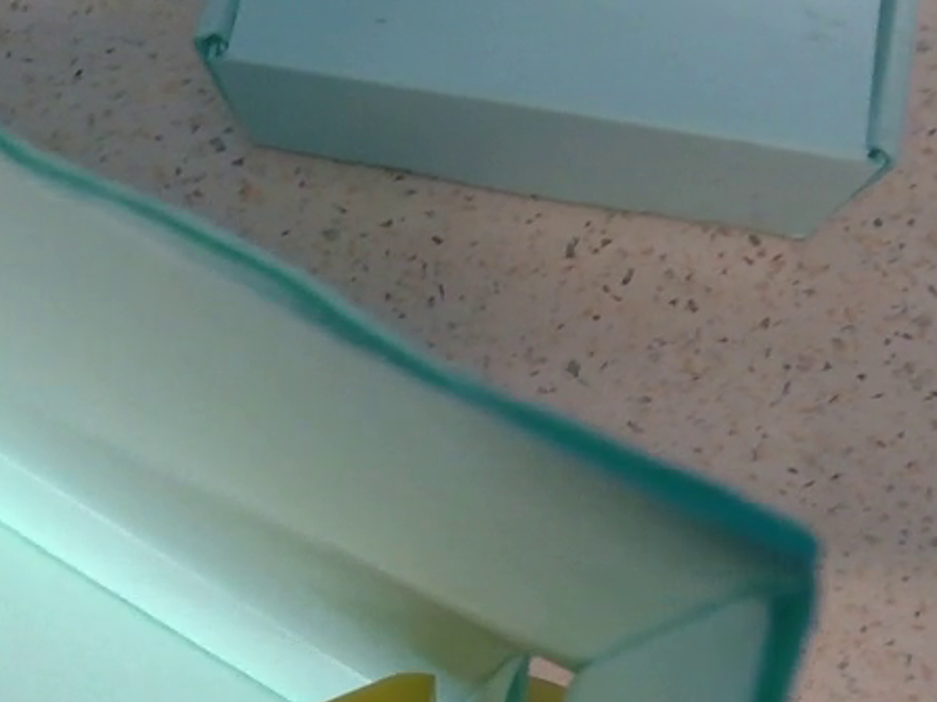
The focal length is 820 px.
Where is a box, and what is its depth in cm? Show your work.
Pixel: (694, 61)
Endpoints: (210, 67), (906, 67)
Size in pixels = 906 - 210 = 696 px
True size ≈ 15.2 cm
Distance = focal length · true size / size in pixels = 820 · 15.2 / 696 = 17.9 cm
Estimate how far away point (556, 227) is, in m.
0.214
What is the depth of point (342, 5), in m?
0.180
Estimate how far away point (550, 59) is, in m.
0.177
